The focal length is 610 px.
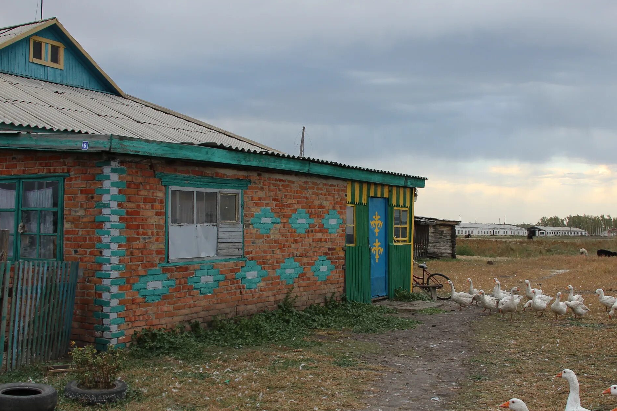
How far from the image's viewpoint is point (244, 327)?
11099mm

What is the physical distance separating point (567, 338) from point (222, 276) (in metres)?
6.74

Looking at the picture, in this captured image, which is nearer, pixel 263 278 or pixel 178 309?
pixel 178 309

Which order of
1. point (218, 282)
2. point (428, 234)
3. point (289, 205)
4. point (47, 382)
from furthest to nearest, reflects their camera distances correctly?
point (428, 234)
point (289, 205)
point (218, 282)
point (47, 382)

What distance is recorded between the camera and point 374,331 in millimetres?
12234

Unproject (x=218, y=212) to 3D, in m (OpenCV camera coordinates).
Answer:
(-1.65, 0.13, 11.27)

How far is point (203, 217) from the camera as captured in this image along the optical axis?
10909mm

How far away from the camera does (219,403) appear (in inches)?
275

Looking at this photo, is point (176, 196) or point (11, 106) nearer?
point (176, 196)

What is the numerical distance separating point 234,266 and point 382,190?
257 inches

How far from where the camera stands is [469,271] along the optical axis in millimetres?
27706

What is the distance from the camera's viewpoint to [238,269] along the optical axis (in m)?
11.6

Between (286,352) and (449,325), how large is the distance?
16.4 feet

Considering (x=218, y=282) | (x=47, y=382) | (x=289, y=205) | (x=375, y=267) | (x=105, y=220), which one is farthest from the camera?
(x=375, y=267)

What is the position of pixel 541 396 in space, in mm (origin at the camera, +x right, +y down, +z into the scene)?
(2932, 2409, 7447)

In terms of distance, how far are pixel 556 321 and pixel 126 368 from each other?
9895mm

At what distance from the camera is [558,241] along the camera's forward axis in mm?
50035

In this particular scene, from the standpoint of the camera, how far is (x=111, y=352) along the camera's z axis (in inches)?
317

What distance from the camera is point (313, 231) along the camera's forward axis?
45.7 feet

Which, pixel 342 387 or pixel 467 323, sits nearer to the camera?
pixel 342 387

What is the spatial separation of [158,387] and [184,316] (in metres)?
2.85

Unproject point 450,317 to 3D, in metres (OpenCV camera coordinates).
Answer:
(3.43, 2.72, 14.49)

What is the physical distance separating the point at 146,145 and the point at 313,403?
4.58m
